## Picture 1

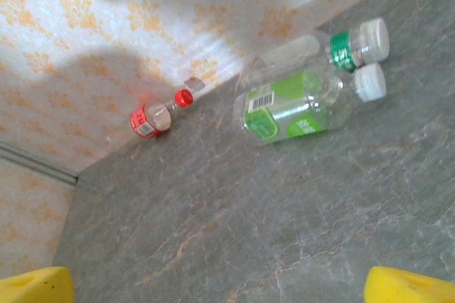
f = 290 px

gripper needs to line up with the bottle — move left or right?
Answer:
Right.
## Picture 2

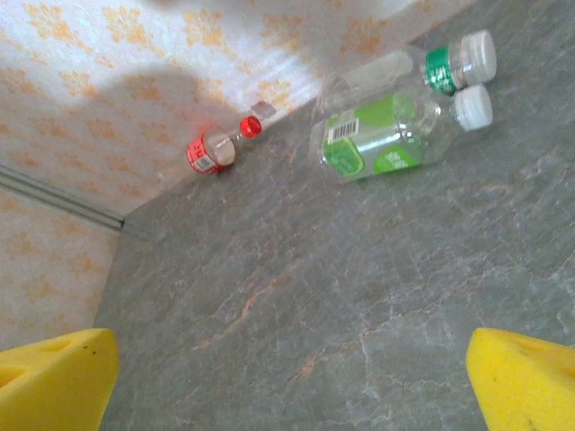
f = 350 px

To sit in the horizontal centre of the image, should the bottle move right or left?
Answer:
Left.
